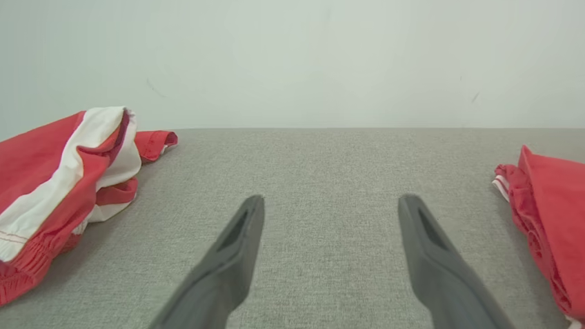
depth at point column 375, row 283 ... 20.8 cm
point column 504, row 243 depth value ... 22.5 cm
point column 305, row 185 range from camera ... 31.4 cm
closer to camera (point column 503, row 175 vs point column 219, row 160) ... Point column 503, row 175
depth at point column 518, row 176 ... 26.2 cm
